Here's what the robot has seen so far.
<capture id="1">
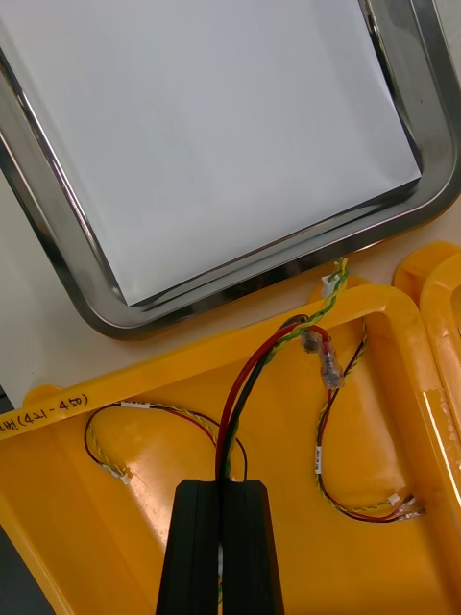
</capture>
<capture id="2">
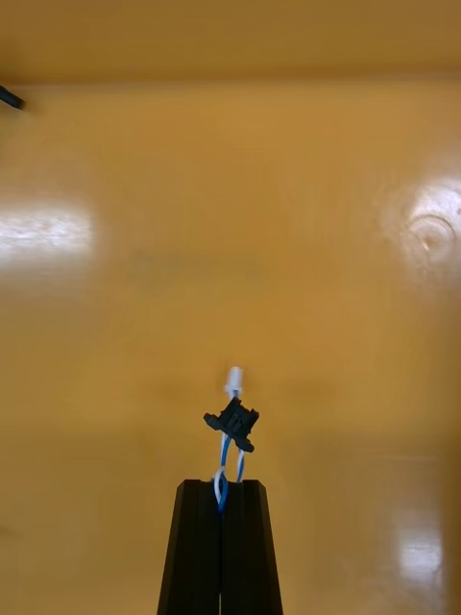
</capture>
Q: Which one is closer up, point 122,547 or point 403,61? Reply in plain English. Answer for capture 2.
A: Comparing point 122,547 and point 403,61, the smaller distance from the camera belongs to point 403,61.
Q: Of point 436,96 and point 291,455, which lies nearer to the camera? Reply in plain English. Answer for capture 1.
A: Between point 436,96 and point 291,455, the lens is nearest to point 436,96.
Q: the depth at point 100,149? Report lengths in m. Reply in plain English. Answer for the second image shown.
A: Seen from the camera, point 100,149 lies at a depth of 0.135 m.
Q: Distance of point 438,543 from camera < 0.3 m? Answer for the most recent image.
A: yes
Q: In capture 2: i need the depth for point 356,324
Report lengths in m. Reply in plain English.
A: The distance between the camera and point 356,324 comes out to 0.136 m.
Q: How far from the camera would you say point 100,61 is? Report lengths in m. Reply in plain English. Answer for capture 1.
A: The camera is separated from point 100,61 by 0.240 m.
